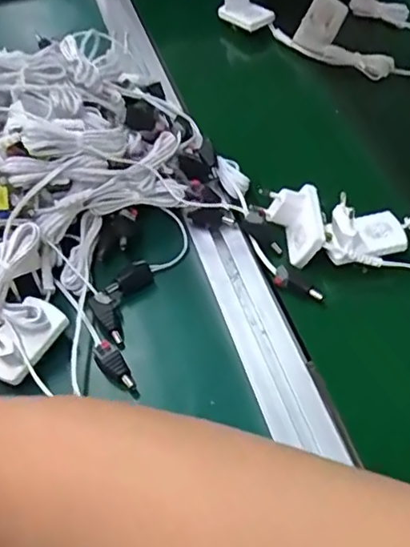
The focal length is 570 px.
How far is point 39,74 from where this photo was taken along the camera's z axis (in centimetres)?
44.4

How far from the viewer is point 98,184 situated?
45.0 cm

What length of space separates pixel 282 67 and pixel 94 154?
34.3 centimetres

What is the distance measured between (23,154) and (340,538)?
33.3cm

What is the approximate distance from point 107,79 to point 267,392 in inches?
12.36

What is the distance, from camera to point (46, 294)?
42.5cm

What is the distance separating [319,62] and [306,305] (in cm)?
34.6

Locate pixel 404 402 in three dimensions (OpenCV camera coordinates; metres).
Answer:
(0.162, 0.105, 0.452)

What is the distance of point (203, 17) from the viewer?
104.0cm

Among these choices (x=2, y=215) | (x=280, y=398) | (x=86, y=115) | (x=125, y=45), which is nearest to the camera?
(x=280, y=398)

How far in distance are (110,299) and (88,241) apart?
62 mm

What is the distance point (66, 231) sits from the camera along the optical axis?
45.1cm

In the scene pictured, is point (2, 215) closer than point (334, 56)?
Yes

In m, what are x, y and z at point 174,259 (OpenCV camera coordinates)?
(-0.024, -0.010, 0.452)

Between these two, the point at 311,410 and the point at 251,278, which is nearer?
the point at 311,410

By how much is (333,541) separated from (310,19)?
1.812 feet

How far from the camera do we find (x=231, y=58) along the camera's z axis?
28.21 inches

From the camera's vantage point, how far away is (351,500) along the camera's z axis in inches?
8.17

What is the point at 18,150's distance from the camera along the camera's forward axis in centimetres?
41.7

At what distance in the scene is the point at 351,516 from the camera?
205 mm

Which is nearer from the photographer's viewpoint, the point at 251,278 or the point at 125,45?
the point at 251,278

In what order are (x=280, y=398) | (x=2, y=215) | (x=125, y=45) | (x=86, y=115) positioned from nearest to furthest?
(x=280, y=398), (x=2, y=215), (x=86, y=115), (x=125, y=45)

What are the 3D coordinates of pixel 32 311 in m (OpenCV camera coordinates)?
(-0.116, 0.026, 0.384)
